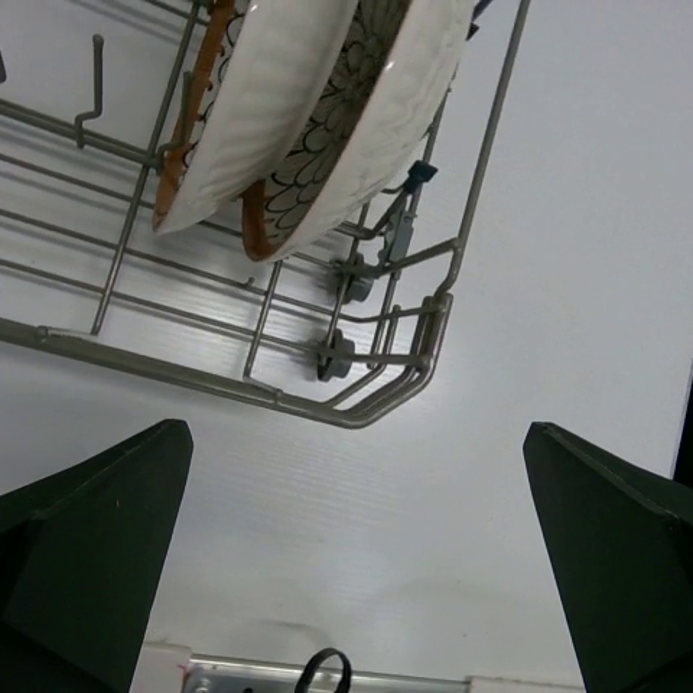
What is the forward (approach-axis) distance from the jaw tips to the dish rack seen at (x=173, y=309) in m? 0.17
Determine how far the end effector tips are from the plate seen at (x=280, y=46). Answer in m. 0.12
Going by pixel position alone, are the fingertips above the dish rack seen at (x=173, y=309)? no
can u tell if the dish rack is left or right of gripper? left
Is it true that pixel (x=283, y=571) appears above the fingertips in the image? no
